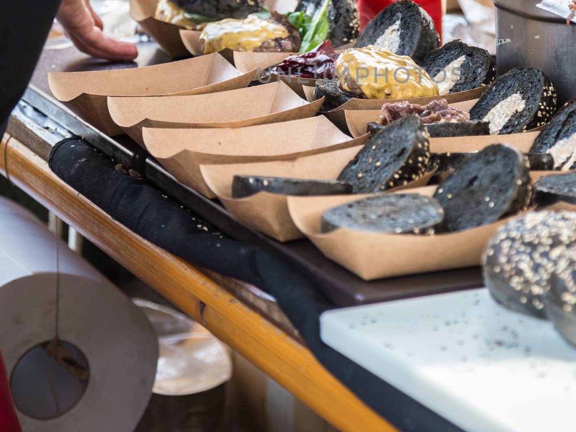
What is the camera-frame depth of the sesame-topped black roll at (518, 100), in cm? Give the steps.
Edges: (470, 109), (556, 109)
True size across the view ≈ 8.3 cm
Size in the image = 556 − 470 = 86 px
Focal length ≈ 2320 px
Depth = focal length × true size / size in the image = 2320 × 8.3 / 86 = 223.9 cm
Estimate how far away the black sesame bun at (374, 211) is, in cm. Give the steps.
Edges: (322, 214), (443, 213)
True size across the view ≈ 10.6 cm
Size in the image = √((443 − 322)² + (214 − 213)²) = 121 px
Depth = focal length × true size / size in the image = 2320 × 10.6 / 121 = 203.2 cm
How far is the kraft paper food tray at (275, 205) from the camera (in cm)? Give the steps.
Edges: (200, 171), (359, 150)
True size across the view ≈ 14.4 cm
Size in the image = √((359 − 200)² + (171 − 150)²) = 160 px
Depth = focal length × true size / size in the image = 2320 × 14.4 / 160 = 208.8 cm
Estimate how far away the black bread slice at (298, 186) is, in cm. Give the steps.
Edges: (231, 186), (352, 191)
True size across the view ≈ 10.7 cm
Size in the image = √((352 − 231)² + (191 − 186)²) = 121 px
Depth = focal length × true size / size in the image = 2320 × 10.7 / 121 = 205.2 cm
